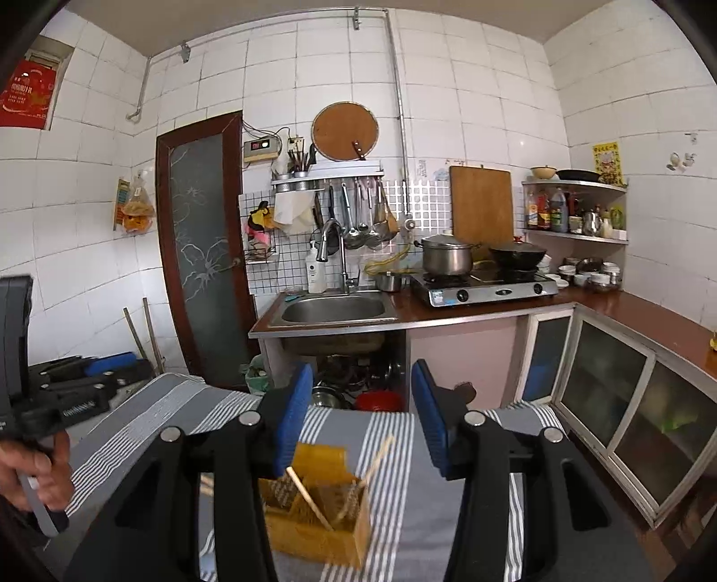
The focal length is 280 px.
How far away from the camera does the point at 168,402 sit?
0.53 m

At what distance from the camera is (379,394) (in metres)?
1.34

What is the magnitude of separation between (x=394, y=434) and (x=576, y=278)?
5.134ft

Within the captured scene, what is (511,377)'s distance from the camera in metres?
1.20

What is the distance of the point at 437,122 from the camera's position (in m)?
1.35

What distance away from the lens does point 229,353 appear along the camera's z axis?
166.7 cm

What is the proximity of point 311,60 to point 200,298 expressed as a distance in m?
1.66

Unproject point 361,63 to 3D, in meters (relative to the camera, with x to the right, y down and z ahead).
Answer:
(0.019, -1.390, 1.220)

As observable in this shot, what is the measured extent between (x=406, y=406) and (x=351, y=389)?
0.36m

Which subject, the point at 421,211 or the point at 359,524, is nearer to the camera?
the point at 359,524

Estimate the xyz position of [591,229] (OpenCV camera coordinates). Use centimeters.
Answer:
(135.4, -38.1, 114.1)

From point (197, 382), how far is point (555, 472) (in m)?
0.80

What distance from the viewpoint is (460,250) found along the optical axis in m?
1.13

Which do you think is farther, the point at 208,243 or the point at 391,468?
the point at 208,243

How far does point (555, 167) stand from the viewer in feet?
4.69

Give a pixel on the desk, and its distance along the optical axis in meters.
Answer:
[385,430], 0.482 meters

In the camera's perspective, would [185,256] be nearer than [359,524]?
No

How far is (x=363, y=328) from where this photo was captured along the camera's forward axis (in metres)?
1.01
